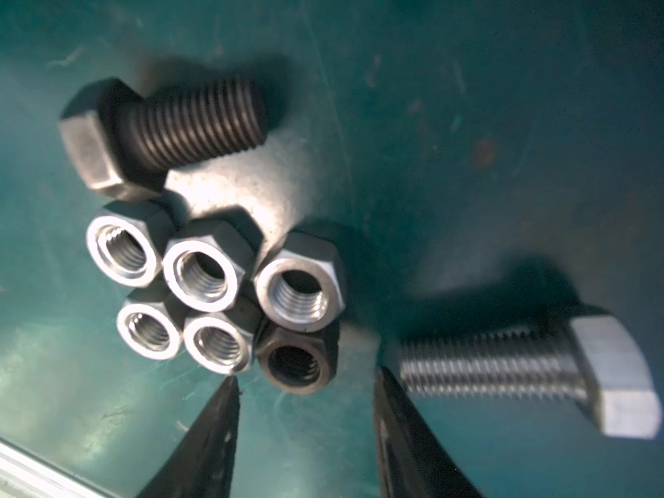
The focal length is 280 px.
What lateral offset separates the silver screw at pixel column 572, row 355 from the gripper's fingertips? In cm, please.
Best guess: 6.0 cm to the right.
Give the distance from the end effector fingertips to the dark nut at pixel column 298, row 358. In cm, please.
Around 1.7 cm, I'd say.
